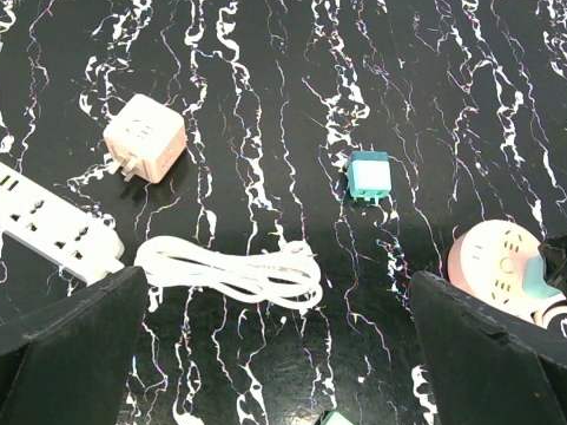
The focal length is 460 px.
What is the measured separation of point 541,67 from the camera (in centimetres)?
62.2

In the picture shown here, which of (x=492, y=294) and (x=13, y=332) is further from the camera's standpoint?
(x=492, y=294)

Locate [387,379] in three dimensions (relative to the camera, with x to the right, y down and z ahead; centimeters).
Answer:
(9.7, 15.6, 42.4)

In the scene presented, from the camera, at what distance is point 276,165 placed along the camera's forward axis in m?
0.503

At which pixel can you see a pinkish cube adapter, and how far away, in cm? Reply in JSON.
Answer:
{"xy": [144, 137], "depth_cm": 43.1}

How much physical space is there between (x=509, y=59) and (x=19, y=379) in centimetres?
68.7

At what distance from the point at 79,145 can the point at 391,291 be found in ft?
1.167

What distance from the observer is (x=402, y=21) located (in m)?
0.621

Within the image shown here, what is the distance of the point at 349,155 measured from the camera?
49.9 centimetres

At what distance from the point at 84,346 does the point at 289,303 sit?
328 mm

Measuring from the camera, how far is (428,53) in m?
0.603

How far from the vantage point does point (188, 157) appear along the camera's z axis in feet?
1.616

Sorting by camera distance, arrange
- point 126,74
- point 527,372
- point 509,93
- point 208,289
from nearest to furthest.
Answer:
point 527,372 → point 208,289 → point 126,74 → point 509,93

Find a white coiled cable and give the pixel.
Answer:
(237, 270)

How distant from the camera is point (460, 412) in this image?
0.109 meters

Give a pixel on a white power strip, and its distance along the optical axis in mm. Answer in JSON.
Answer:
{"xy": [37, 210], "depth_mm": 413}

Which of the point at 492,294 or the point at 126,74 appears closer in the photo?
the point at 492,294

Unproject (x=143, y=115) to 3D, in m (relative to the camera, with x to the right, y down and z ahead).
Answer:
(-0.133, -0.092, 0.439)

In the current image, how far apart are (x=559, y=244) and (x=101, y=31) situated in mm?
540

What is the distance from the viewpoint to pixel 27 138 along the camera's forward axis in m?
0.476
